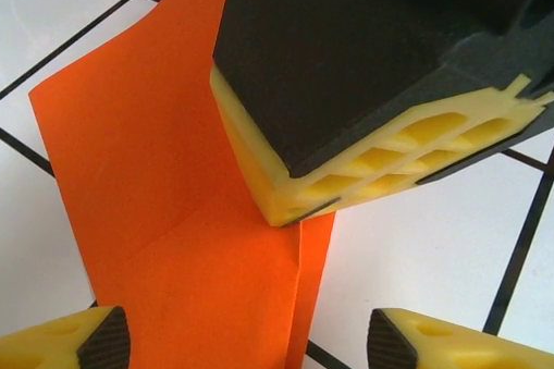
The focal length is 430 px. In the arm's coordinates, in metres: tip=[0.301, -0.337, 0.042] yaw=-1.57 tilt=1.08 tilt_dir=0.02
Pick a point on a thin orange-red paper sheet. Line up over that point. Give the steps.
Thin orange-red paper sheet: at (216, 287)
Spot straight below the gripper: (251, 360)
Error right in the picture ~ -0.011 m
Error up in the picture ~ 0.021 m
Picture right, in the arm's axes = (cos(yaw), sin(yaw)) = (cos(-1.57), sin(-1.57)) = (0.001, -1.000)
Picture up, in the arm's axes = (-sin(yaw), cos(yaw)) = (1.000, 0.001)
Move = error right * picture right + error up * picture up = -0.011 * (0.001, -1.000) + 0.021 * (1.000, 0.001) = (0.021, 0.011) m
New position = tip + move = (0.301, -0.337) + (0.021, 0.011) = (0.322, -0.326) m
Distance to move = sqrt(0.021**2 + 0.011**2) = 0.024 m
Lined up before the move (within 0.02 m)? 0.024 >= 0.02, so no
